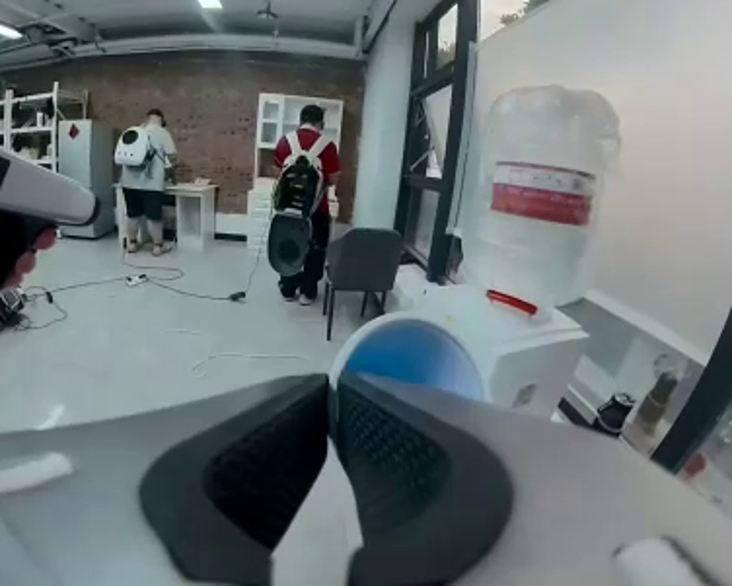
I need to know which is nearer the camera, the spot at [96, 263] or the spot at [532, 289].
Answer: the spot at [532, 289]
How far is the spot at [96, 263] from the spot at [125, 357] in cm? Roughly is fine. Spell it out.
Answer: one hundred sixty-eight centimetres
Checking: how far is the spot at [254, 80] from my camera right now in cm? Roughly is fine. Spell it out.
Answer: two hundred eighty-two centimetres
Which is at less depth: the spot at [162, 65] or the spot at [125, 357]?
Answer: the spot at [125, 357]
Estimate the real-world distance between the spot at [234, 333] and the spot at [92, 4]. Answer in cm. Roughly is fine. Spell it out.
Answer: three hundred ninety-five centimetres
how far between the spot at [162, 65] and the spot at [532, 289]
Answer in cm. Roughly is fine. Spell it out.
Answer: four hundred forty centimetres
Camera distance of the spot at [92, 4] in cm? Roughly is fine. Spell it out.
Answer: one hundred thirty-nine centimetres
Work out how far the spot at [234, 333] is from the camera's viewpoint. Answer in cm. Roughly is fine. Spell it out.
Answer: one hundred eighty-five centimetres
